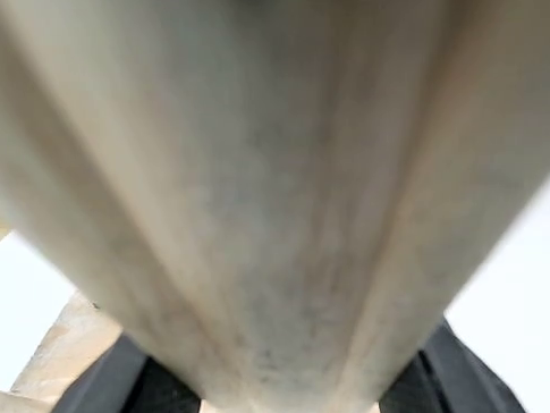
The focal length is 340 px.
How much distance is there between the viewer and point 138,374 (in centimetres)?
5.7

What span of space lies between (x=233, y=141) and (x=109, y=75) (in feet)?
0.048

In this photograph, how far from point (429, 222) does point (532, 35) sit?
2.2 centimetres

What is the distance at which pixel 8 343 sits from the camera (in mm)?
247

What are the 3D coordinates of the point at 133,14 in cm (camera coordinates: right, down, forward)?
(-1.4, -1.9, 3.8)

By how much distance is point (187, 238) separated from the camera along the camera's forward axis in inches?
1.96

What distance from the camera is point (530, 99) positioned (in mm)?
38

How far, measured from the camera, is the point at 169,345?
6.1 centimetres

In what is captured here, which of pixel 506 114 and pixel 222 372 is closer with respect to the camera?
pixel 506 114

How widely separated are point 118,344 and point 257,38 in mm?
57

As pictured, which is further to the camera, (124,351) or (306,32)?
(124,351)

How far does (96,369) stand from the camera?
0.060m

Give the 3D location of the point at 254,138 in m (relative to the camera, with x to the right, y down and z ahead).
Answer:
(-0.002, -0.008, 0.042)

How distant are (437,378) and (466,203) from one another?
0.106 ft

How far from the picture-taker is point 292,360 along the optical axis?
0.059 m

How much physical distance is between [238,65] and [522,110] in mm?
31

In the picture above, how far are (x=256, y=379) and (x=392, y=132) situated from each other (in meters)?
0.051

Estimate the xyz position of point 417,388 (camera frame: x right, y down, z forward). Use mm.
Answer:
(26, 33, 58)

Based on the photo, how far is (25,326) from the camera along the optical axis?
25.8cm

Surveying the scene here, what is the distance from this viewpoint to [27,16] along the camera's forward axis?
0.126 feet
